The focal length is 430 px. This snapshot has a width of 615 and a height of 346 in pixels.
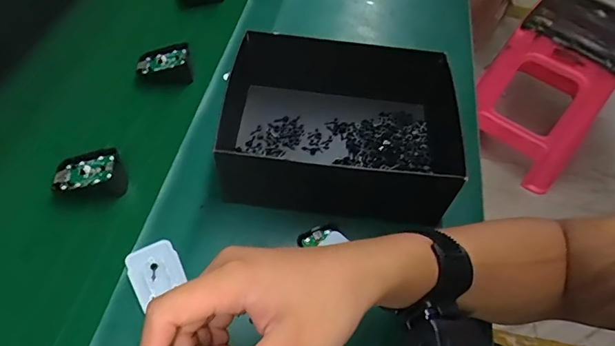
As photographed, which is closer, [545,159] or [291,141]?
[291,141]

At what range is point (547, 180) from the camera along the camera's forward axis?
1448 mm

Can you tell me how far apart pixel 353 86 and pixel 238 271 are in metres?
0.36

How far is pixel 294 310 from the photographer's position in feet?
0.77

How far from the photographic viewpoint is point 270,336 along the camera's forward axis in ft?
0.75

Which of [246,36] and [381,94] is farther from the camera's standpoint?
[381,94]

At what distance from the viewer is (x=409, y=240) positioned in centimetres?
31.0

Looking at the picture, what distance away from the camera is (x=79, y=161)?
44.9 cm

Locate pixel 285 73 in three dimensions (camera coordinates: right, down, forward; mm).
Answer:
(-27, -123, 531)

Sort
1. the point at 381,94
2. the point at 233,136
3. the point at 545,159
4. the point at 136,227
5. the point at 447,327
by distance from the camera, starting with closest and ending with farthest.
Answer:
the point at 447,327, the point at 136,227, the point at 233,136, the point at 381,94, the point at 545,159

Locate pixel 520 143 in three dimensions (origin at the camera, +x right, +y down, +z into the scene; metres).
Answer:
(0.683, -0.094, 1.383)

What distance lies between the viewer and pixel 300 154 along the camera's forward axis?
0.50 meters

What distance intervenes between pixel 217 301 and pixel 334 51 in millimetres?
354

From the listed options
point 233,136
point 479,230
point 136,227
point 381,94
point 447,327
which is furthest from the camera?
point 381,94

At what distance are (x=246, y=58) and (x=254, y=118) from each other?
7.2 cm

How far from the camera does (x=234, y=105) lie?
0.52 m

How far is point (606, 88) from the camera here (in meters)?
1.25

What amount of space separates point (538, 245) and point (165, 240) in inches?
13.35

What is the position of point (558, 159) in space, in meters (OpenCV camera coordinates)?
(0.829, -0.044, 1.420)

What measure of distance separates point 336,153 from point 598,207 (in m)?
1.51

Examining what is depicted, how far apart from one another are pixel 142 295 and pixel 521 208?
139.2cm

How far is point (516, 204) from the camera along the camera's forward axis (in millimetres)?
1449

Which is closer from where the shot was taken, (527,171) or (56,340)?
(56,340)
